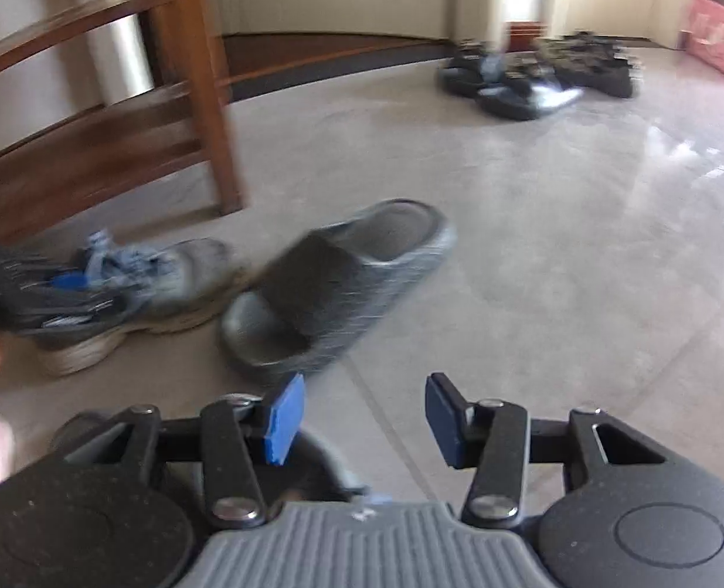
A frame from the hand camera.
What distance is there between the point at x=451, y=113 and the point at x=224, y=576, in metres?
0.767
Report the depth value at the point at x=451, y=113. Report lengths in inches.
27.8
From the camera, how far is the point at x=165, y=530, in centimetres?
5.0
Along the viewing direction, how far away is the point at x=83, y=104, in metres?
0.636
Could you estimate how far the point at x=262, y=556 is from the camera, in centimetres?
4.8
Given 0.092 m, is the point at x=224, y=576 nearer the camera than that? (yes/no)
yes
